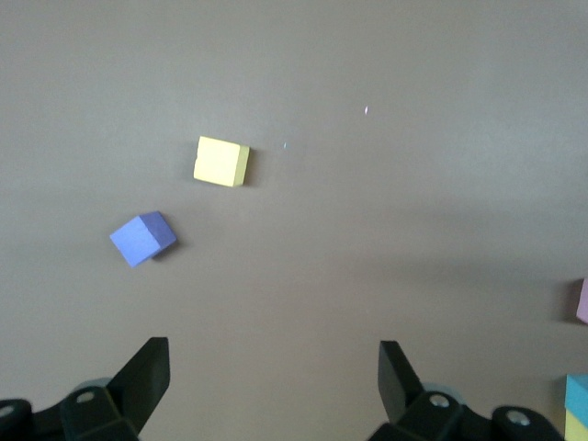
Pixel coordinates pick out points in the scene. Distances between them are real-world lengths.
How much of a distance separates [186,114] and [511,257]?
1.824ft

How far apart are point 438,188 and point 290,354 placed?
362 millimetres

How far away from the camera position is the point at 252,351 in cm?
60.9

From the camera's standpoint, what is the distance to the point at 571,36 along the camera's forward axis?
0.499 metres

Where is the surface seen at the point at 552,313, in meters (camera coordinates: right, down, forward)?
(0.405, 0.142, 0.559)

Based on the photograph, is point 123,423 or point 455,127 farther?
point 455,127

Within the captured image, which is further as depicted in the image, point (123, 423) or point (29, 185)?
point (29, 185)

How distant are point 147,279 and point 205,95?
32.1 cm

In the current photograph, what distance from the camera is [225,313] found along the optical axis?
0.603 metres

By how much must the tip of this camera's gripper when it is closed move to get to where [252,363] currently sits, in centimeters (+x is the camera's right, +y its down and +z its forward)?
(-6.7, 17.7, 44.8)

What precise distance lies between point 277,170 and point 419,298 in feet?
1.004

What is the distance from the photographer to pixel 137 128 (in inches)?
22.33

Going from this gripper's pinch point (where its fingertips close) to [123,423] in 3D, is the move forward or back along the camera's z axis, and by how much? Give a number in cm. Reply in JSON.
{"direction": "back", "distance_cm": 7.7}

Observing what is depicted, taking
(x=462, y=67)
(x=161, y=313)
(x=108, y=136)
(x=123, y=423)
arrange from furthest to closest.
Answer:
(x=161, y=313), (x=108, y=136), (x=462, y=67), (x=123, y=423)

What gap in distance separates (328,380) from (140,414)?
532 mm

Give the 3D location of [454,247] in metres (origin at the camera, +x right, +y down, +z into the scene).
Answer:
(0.247, 0.036, 0.556)

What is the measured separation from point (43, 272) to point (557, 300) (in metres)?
0.858

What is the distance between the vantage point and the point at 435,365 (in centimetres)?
58.7

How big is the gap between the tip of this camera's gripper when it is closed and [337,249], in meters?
0.414

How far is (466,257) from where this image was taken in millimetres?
557

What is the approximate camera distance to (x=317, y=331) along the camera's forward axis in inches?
23.38

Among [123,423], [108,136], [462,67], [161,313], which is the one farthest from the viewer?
[161,313]

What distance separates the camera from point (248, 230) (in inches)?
22.76

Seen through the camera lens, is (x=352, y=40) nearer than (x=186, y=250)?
Yes

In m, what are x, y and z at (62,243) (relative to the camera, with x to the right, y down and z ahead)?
(-0.403, 0.034, 0.608)

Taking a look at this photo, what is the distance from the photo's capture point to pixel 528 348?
0.571m

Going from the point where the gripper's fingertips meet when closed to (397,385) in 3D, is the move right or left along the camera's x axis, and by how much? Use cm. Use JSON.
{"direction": "right", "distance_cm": 4.5}
